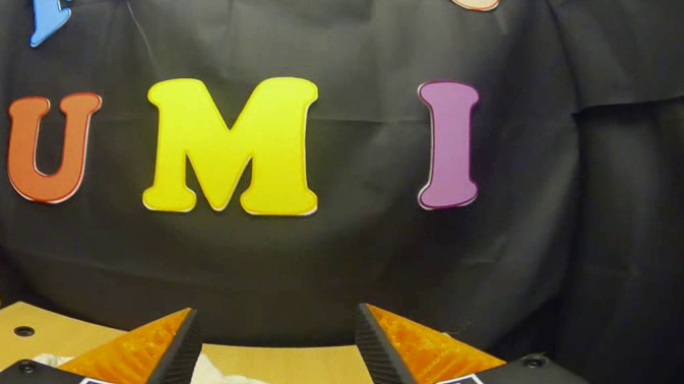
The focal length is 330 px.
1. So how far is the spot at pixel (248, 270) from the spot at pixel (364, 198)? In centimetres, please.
approx. 28.8 cm
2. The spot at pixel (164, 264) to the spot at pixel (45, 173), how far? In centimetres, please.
approx. 39.0 cm
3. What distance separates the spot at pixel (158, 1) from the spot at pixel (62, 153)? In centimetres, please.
approx. 47.6 cm
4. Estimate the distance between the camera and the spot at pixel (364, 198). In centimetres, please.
approx. 66.2 cm
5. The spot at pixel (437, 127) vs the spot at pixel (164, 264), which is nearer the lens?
the spot at pixel (164, 264)
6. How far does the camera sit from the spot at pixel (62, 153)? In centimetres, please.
approx. 53.0 cm
